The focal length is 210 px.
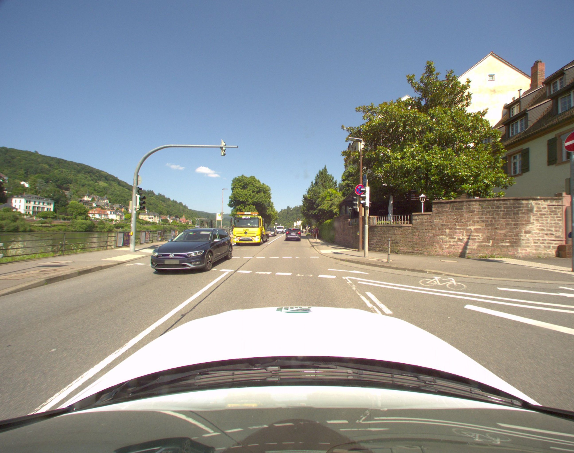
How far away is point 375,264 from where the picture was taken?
7.87 meters

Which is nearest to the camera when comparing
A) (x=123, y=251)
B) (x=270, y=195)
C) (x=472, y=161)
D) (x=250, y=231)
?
(x=472, y=161)

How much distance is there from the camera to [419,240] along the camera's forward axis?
10080 mm

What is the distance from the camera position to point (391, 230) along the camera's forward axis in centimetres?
1100

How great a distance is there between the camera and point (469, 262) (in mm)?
7826

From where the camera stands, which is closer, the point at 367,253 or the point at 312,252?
the point at 367,253

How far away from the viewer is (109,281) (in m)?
6.21

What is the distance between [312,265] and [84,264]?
8537 mm

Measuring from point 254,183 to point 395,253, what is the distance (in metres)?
55.7

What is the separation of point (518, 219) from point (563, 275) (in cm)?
379

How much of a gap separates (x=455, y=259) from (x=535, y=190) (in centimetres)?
930

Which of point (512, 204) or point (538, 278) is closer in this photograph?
point (538, 278)

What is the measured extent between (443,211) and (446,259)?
2.10 m

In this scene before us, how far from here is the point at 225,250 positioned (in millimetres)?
9564

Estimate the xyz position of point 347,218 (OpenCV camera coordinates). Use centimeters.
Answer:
(448, -54, 1701)

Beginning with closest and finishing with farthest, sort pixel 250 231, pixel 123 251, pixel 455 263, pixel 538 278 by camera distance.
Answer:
pixel 538 278, pixel 455 263, pixel 123 251, pixel 250 231

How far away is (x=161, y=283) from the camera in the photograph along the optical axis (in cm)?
603

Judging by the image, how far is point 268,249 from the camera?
14.9m

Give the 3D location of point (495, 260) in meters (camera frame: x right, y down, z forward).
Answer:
(7.87, 1.32, 8.25)

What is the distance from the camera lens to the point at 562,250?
27.1 ft

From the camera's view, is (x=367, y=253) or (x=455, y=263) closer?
(x=455, y=263)

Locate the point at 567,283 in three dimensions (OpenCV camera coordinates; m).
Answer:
(6.61, 1.39, 5.14)

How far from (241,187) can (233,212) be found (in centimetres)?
778
